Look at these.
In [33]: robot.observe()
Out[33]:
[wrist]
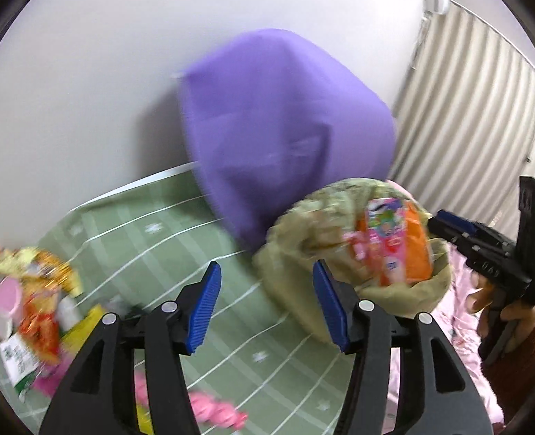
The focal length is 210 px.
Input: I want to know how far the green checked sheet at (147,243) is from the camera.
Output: Close to 0.215 meters.
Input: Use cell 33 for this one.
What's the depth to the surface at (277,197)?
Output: Around 0.337 meters.
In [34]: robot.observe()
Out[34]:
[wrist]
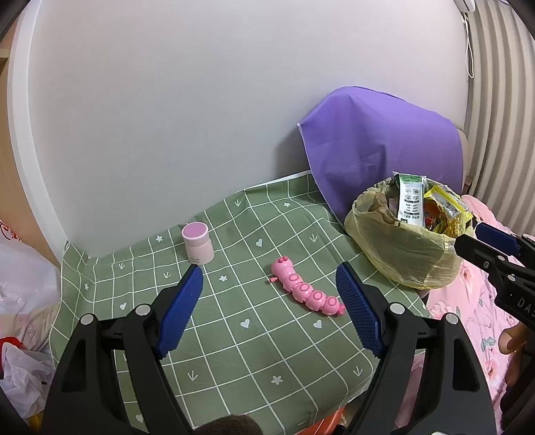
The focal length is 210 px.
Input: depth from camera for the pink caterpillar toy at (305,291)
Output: That's 0.312 meters.
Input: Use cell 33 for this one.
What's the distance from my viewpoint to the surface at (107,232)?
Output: The surface at (107,232) sits about 0.198 meters away.
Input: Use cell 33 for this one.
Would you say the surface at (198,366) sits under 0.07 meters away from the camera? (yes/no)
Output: no
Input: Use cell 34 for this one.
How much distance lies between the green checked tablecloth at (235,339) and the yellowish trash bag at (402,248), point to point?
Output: It's about 0.307 meters.
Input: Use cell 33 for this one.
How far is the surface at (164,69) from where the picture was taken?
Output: The camera is 0.200 meters from the surface at (164,69).
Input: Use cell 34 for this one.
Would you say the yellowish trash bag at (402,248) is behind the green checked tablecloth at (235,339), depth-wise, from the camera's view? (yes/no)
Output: yes
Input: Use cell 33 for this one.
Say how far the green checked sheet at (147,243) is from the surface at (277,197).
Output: Close to 0.205 meters.
